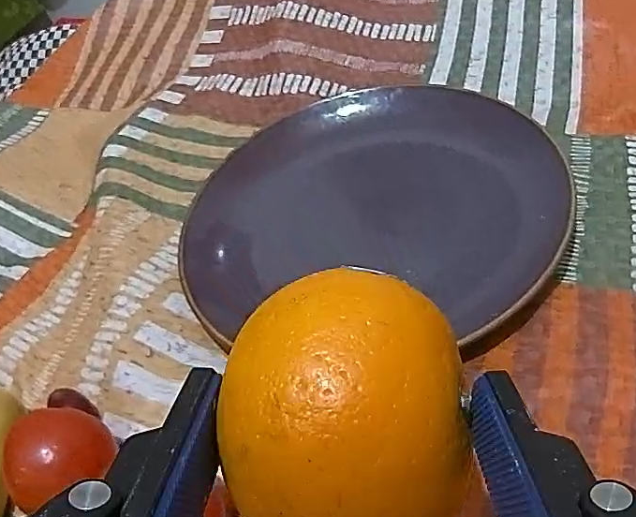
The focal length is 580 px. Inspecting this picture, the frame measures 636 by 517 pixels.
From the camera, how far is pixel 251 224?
29.9cm

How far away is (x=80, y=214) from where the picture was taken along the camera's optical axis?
1.182 feet

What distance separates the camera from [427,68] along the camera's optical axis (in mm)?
379

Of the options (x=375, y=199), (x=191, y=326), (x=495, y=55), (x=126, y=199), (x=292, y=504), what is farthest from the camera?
(x=495, y=55)

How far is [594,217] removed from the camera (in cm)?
25.3

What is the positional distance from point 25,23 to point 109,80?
1.259m

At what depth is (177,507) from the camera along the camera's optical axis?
8.0cm

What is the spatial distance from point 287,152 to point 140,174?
96mm

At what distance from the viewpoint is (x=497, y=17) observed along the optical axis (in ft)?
1.235

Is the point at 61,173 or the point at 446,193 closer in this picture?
the point at 446,193

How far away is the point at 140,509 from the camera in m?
0.073

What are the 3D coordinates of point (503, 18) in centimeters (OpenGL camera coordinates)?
(13.2, 17.2, -37.5)

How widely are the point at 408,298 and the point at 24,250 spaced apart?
1.027 ft

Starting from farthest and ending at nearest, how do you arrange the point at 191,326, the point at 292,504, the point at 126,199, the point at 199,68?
the point at 199,68, the point at 126,199, the point at 191,326, the point at 292,504

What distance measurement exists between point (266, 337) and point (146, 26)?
0.448 metres

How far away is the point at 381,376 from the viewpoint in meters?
0.093

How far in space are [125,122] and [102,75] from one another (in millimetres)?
100

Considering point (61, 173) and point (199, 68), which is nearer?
point (61, 173)

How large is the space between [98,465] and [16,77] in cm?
83.1

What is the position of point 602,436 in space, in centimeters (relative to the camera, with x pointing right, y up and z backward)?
(9.8, -6.3, -17.7)

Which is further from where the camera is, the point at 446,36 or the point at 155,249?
the point at 446,36

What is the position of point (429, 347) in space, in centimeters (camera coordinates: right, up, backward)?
(2.0, -1.6, -10.1)

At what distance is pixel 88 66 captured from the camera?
472mm
